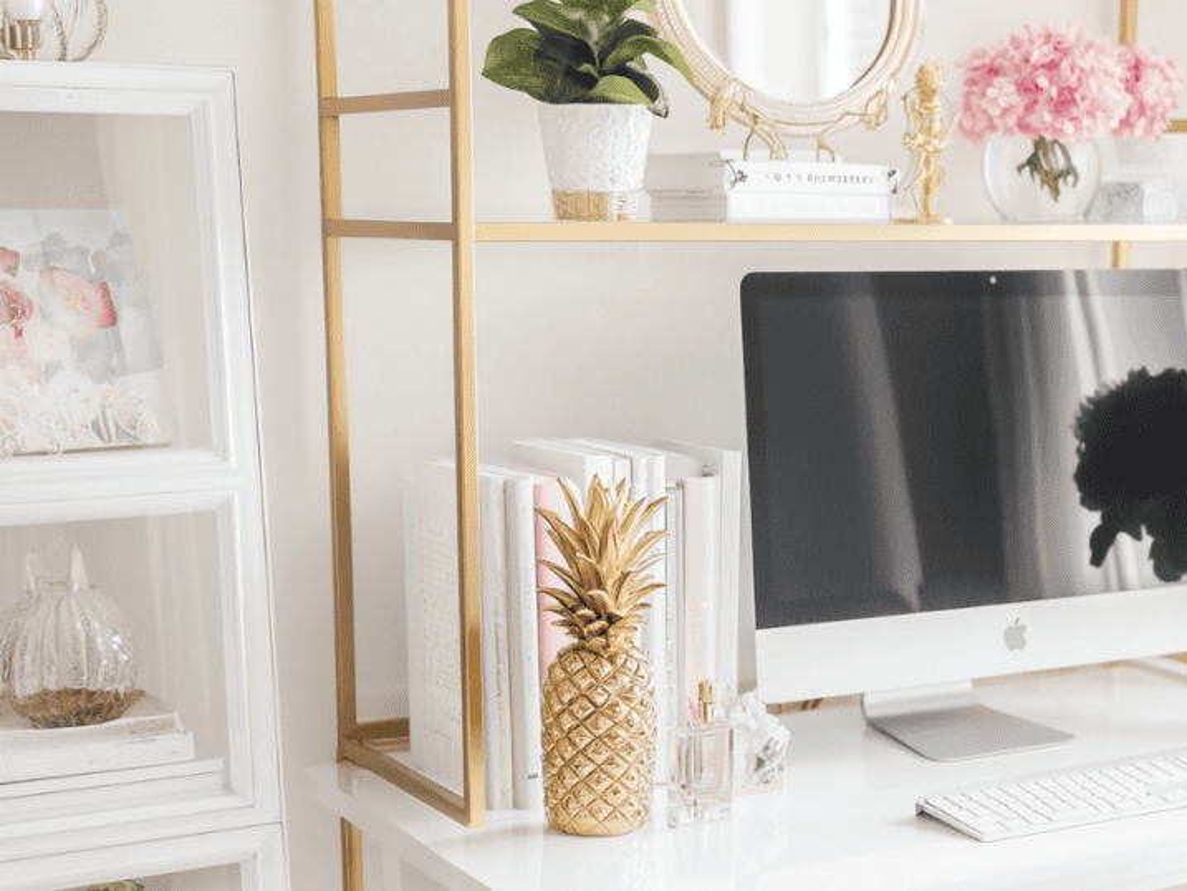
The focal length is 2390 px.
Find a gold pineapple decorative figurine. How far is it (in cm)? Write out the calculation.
Position in the image: (601, 666)
Endpoints: (596, 832), (601, 482)
Size in pixels = sqrt((601 - 596)^2 + (832 - 482)^2) = 350 px
Real size: about 30.1 cm
Distance = focal length * real size / size in pixels = 2390 * 30.1 / 350 = 205.5 cm
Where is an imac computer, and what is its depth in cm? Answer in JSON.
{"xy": [979, 487], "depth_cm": 237.3}
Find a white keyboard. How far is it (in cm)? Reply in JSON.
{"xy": [1101, 794], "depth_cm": 215.9}
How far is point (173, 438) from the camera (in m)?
2.035
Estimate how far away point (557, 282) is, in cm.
241.5
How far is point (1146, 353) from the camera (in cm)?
247.2
